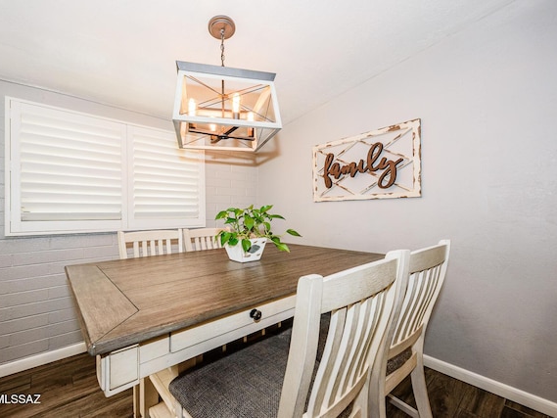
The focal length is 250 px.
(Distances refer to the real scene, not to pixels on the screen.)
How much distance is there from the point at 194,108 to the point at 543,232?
2.03 m

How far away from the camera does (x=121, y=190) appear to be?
90.0 inches

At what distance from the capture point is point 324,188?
2.52 m

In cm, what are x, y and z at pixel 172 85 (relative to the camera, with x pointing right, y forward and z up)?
(-90, 205, 104)

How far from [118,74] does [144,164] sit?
0.84m

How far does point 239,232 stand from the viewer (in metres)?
1.46

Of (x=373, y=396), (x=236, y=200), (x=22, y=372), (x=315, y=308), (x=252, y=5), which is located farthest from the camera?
(x=236, y=200)

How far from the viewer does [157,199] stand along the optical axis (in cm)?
253

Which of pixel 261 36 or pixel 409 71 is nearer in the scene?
pixel 261 36

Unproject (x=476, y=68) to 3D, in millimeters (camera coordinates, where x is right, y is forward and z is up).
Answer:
(1280, 1665, 917)

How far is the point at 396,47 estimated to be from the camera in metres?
1.83

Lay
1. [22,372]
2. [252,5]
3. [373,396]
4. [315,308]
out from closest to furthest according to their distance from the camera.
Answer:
[315,308]
[373,396]
[252,5]
[22,372]

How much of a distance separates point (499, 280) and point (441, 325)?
50 cm

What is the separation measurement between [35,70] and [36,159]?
64 cm

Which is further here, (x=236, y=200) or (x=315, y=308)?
(x=236, y=200)

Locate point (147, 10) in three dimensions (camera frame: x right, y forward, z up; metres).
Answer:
(-0.73, 1.33, 1.10)

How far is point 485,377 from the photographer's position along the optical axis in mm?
1639

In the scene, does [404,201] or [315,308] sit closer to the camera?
[315,308]

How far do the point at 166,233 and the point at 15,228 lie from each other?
109 cm

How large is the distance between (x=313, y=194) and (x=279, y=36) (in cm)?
146

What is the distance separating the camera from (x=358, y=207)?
2247 mm

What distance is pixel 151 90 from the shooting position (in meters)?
2.09

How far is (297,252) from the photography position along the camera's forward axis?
189 cm
